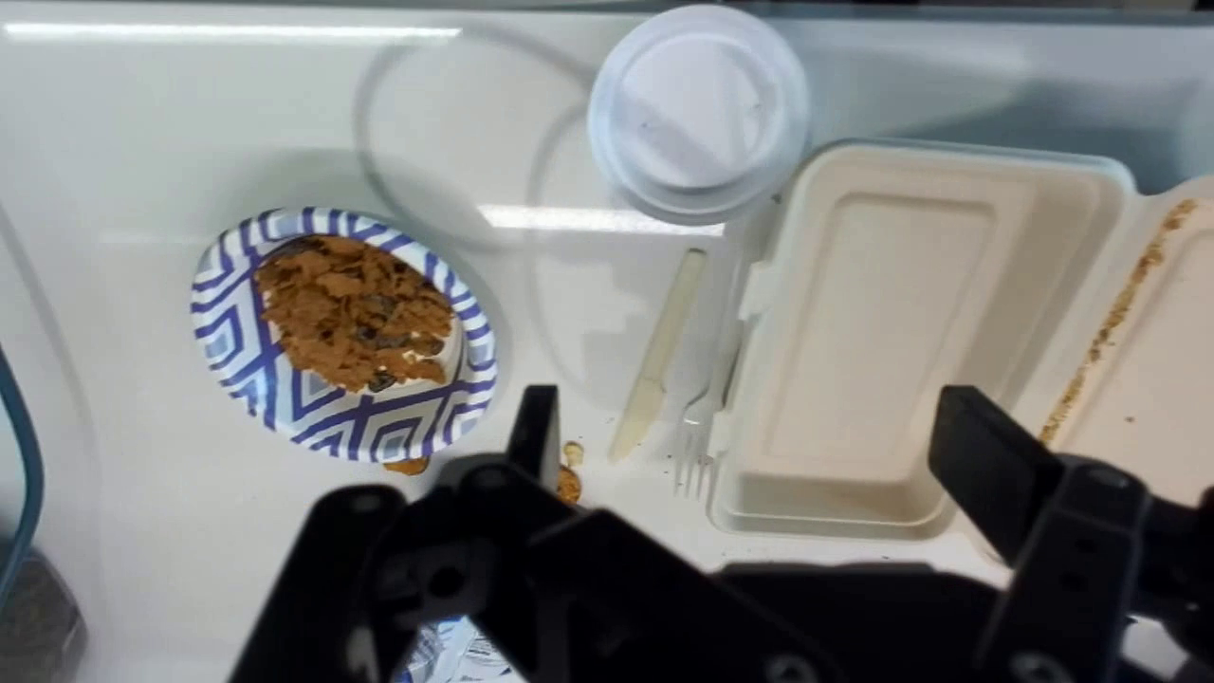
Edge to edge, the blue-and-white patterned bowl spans 15.0 centimetres.
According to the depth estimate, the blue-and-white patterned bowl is 38.7 centimetres from the camera.
